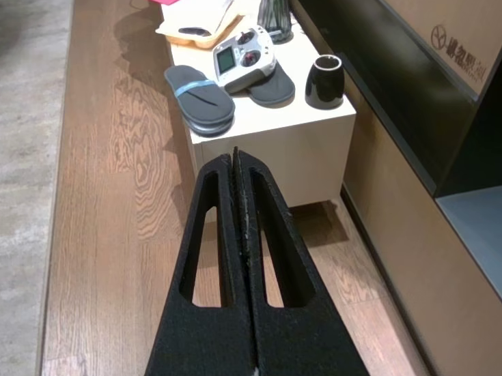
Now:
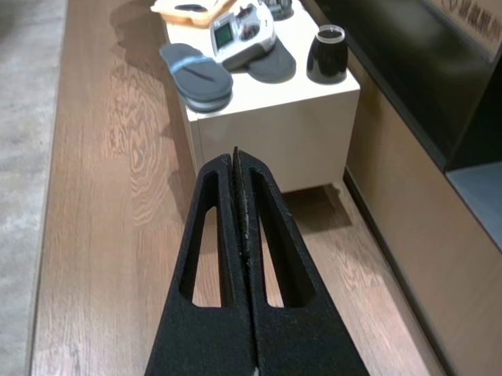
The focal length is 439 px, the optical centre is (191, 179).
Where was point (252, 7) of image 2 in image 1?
[253, 32]
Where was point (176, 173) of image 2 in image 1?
[179, 187]
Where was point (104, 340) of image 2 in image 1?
[111, 351]
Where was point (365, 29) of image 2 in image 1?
[361, 53]
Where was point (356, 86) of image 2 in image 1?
[352, 111]
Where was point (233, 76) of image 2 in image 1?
[235, 101]
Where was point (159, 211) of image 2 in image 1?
[162, 224]
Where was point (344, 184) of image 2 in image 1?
[341, 200]
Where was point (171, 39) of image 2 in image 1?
[175, 61]
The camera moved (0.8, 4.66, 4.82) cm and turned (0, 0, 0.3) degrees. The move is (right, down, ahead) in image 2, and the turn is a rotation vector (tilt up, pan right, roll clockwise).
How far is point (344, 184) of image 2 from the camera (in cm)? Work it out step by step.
In image 1: (341, 200)
Lens distortion: small
With the camera's turn undone = (341, 200) rotated by (0, 0, -0.3) degrees = (341, 199)
Disparity in y = 199 - 184 = 15 px
Pixels from centre = 199 - 179 = 20 px
Depth = (focal length × move down - pixels from centre × move ahead) / disparity = (439 × 4.66 - 20 × 4.82) / 15 = (2045.74 - 96.4) / 15 = 1949.34 / 15 = 130.0 cm
